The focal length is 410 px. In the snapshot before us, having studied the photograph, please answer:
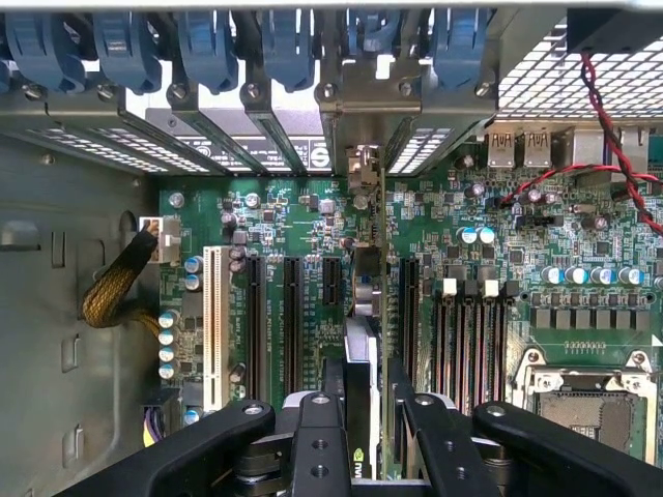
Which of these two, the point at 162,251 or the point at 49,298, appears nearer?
the point at 49,298

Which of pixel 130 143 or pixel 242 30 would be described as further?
pixel 130 143

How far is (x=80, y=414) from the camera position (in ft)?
0.56

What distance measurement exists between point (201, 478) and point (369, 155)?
0.12 m

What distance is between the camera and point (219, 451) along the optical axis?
88mm

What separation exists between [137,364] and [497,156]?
0.22m

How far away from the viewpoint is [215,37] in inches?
3.77

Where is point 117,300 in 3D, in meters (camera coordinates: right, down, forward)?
(-0.083, 0.019, 0.159)

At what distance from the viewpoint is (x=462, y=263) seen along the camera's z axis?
218 millimetres

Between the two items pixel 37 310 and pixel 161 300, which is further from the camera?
pixel 161 300

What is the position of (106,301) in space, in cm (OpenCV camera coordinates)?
(-8.7, 1.9, 15.6)

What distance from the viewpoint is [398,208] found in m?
0.22

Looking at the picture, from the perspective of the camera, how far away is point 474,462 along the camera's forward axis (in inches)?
3.02

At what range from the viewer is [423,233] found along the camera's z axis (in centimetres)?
21.9

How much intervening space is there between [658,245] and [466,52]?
192mm

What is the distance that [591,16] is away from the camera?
0.08 m

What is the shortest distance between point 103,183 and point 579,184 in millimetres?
239
